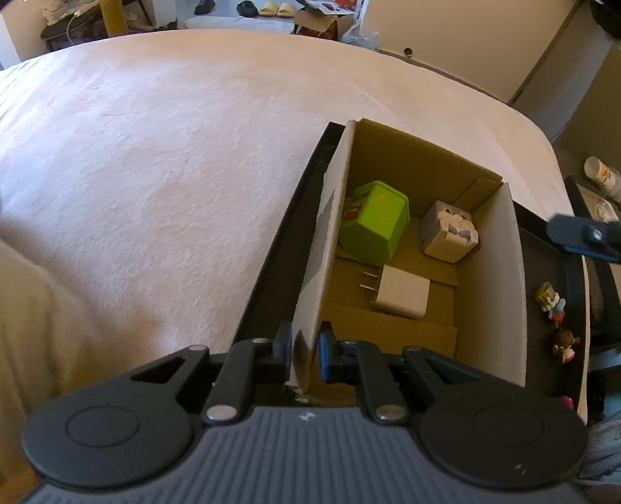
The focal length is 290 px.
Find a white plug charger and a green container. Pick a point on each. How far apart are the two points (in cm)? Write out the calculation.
White plug charger: at (402, 294), depth ~ 22.1 cm
Green container: at (376, 217), depth ~ 21.0 cm
Offset in the image plane ~ 6.4 cm
Depth offset = 22.1 - 21.0 = 1.1 cm
Straight-line distance = sqrt(offset in the image plane**2 + depth offset**2) = sqrt(6.4**2 + 1.1**2) = 6.5 cm
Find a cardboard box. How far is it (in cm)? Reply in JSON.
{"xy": [473, 321], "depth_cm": 20.7}
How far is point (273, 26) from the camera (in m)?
1.133
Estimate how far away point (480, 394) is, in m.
0.058
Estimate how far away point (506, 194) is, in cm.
19.7
